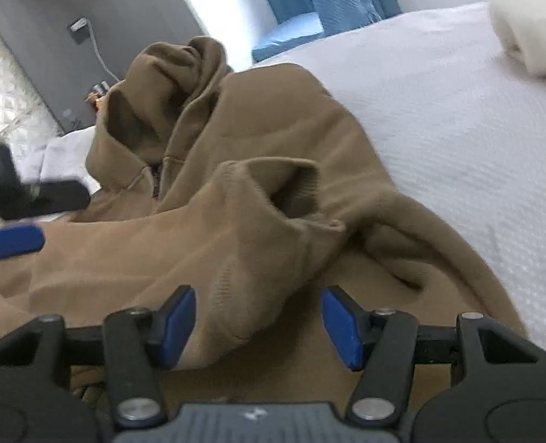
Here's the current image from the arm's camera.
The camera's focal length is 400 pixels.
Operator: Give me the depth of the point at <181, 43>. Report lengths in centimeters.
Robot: approx. 136.0 cm
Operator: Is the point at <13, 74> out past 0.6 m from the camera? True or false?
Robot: true
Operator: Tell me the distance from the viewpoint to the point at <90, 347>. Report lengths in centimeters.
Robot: approx. 8.5 cm
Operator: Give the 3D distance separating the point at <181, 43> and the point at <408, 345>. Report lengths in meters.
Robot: approx. 1.499 m
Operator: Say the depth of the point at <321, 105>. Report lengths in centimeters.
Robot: approx. 35.4 cm
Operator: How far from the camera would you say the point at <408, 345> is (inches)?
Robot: approx. 3.2 in
